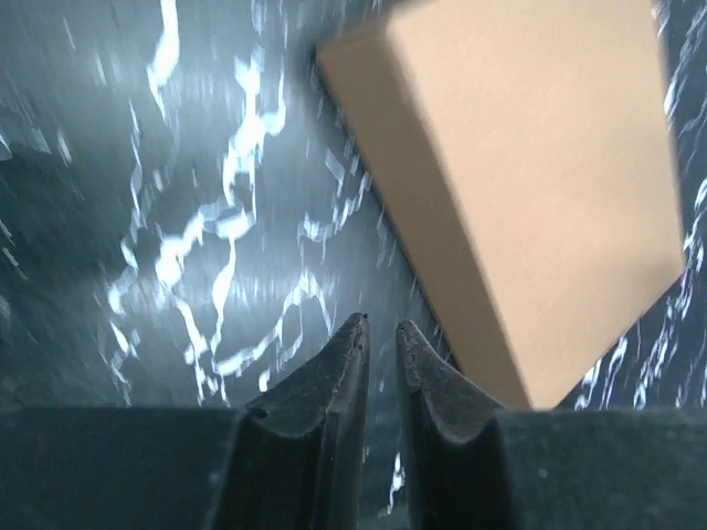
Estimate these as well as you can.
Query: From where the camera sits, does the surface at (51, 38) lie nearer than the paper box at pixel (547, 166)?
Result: yep
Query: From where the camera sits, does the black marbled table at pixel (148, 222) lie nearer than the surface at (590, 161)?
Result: yep
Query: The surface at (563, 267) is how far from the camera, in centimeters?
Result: 27.9
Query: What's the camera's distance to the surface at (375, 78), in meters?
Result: 0.215
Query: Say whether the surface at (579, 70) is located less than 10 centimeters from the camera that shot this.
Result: nope
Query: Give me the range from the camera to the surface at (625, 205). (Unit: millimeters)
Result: 299
